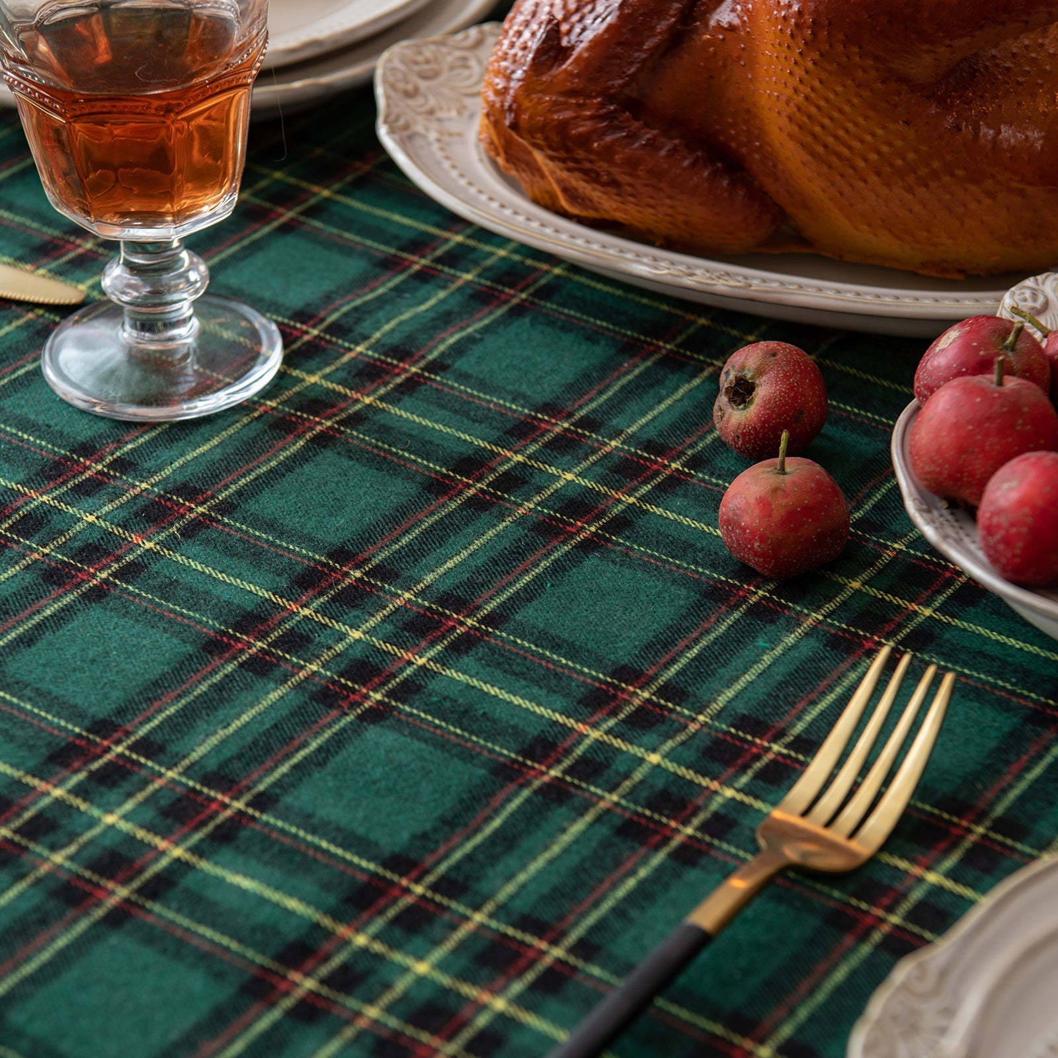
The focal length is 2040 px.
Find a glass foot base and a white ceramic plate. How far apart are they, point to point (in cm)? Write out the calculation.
Glass foot base: at (164, 368), depth ≈ 64.0 cm
White ceramic plate: at (740, 283), depth ≈ 63.5 cm
Offset across the image ≈ 18.2 cm
Depth offset = 64.0 - 63.5 = 0.5 cm
Total distance = sqrt(offset across the image^2 + depth offset^2) = sqrt(18.2^2 + 0.5^2) = 18.2 cm
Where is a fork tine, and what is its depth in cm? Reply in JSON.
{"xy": [906, 773], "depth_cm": 50.4}
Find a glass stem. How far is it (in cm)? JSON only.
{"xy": [158, 295], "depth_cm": 63.8}
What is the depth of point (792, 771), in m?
0.516
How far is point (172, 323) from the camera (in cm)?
64.7
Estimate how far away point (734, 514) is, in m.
0.564
